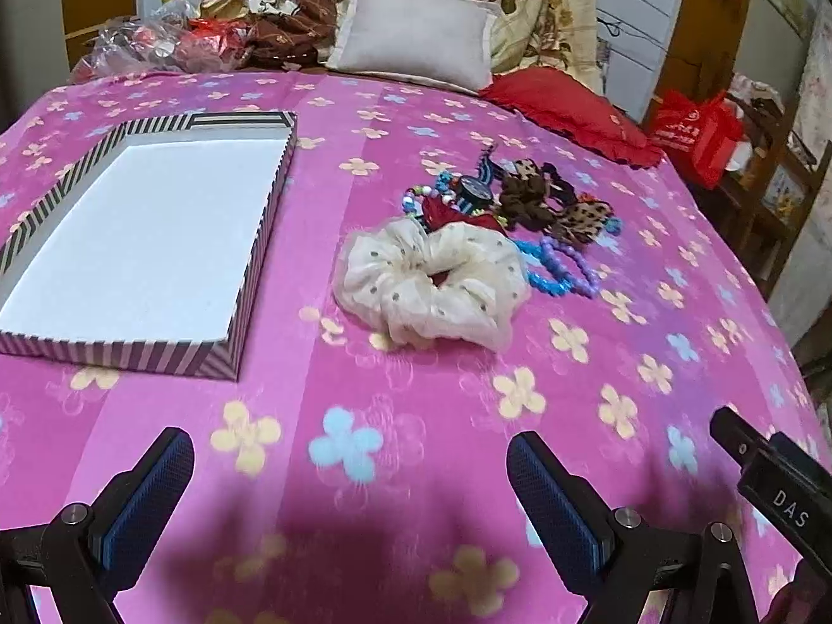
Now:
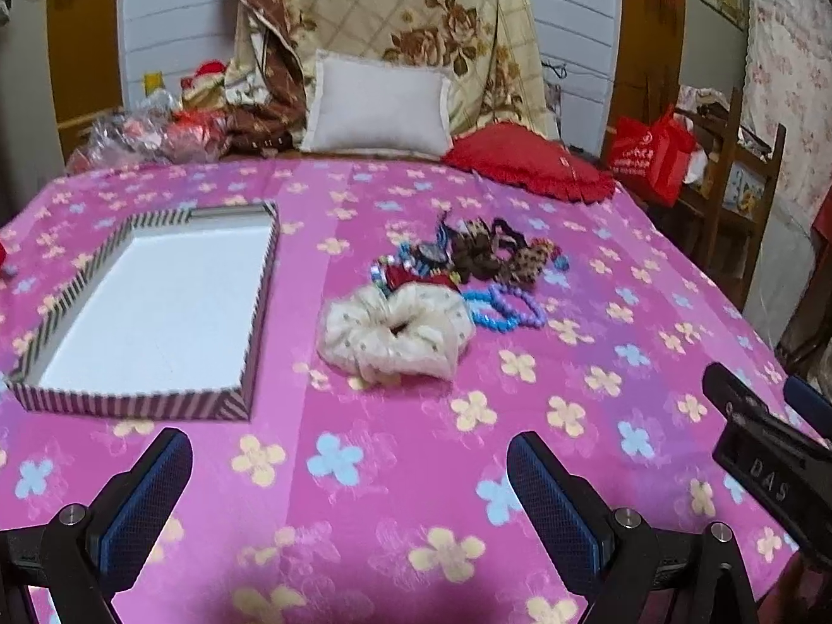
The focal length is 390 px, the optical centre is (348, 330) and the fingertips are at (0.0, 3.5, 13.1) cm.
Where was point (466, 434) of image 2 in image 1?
[510, 423]
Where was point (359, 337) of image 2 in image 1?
[390, 284]
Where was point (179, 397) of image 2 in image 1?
[147, 347]
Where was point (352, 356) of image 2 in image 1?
[378, 306]
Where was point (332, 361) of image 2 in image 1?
[351, 310]
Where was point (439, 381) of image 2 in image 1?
[481, 349]
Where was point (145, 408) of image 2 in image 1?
[107, 355]
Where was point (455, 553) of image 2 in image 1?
[484, 581]
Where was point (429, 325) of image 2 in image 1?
[479, 279]
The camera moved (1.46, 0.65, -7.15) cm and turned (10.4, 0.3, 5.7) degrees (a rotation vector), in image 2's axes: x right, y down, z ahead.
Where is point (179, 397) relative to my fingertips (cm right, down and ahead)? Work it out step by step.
Match in image 1: (147, 347)
Lens distortion: large, but it has little effect on this depth
Corrected for the turn = (147, 347) rotated by (-10.4, -0.3, -5.7) degrees = (145, 440)
Parallax in y = 440 - 397 = 43 px
Pixels from centre = 440 - 330 = 110 px
Depth = (focal length * move down - pixels from centre * move ahead) / parallax = (390 * 0.65 - 110 * (-7.15)) / 43 = (253.5 - (-786.5)) / 43 = 1040 / 43 = 24.2 cm
Right of the camera: about -11.4 cm
Down from the camera: about 4.5 cm
Offset = (right, down, depth) - fingertips = (-11.4, 4.5, 24.2) - (0.0, 3.5, 13.1) = (-11.4, 1.0, 11.1) cm
Between the fingers? no
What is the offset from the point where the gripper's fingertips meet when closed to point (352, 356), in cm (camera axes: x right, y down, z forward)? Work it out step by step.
Match in image 1: (378, 306)
Lens distortion: small
Corrected for the turn = (378, 306) rotated by (-10.4, -0.3, -5.7) degrees = (377, 374)
Parallax in x = 377 - 352 = 25 px
Pixels from centre = 377 - 348 = 29 px
Depth = (focal length * move right - pixels from centre * move ahead) / parallax = (390 * 1.46 - 29 * (-7.15)) / 25 = (569.4 - (-207.35)) / 25 = 776.75 / 25 = 31.1 cm
Right of the camera = (x - centre x) * depth / focal length = (352 - 348) * 31.1 / 390 = 0.3 cm
Down from the camera = (y - centre y) * depth / focal length = (356 - 330) * 31.1 / 390 = 2.1 cm
Offset = (right, down, depth) - fingertips = (0.3, 2.1, 31.1) - (0.0, 3.5, 13.1) = (0.3, -1.4, 18.0) cm
Between the fingers? no
